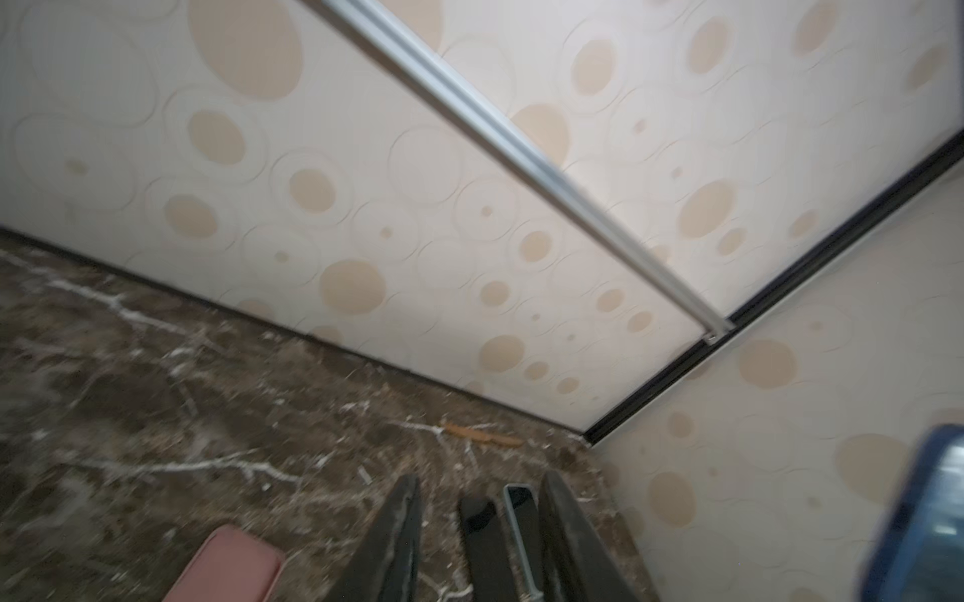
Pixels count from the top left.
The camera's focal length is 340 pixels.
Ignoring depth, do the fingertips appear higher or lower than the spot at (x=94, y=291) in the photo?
In the photo, the fingertips appear lower than the spot at (x=94, y=291).
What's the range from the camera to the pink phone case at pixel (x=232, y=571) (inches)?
12.2in from the camera.
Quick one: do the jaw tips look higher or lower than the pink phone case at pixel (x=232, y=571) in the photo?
The jaw tips are higher in the photo.
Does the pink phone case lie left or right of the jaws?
From what I can see, left.
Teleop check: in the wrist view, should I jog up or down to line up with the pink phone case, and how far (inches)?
You need 10.3in down.
